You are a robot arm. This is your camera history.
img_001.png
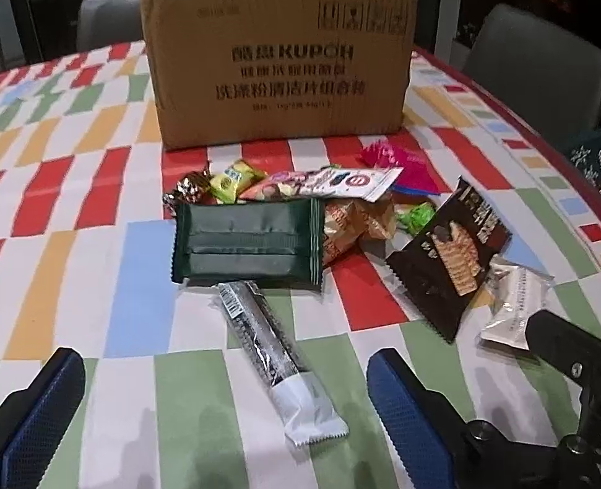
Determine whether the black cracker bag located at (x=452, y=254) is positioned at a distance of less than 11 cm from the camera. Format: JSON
{"answer": false}
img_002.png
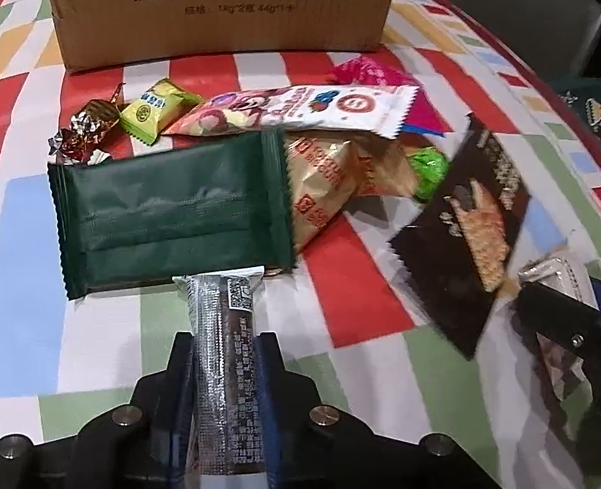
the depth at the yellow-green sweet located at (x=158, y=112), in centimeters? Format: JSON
{"answer_cm": 17.7}
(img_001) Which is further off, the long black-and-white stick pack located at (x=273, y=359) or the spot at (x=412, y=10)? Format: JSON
{"answer": "spot at (x=412, y=10)"}
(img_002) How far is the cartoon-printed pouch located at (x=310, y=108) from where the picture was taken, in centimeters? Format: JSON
{"answer_cm": 14.2}
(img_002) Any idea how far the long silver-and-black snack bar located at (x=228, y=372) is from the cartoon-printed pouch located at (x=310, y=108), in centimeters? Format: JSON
{"answer_cm": 10.0}
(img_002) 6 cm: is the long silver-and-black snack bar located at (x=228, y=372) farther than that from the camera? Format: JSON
{"answer": true}
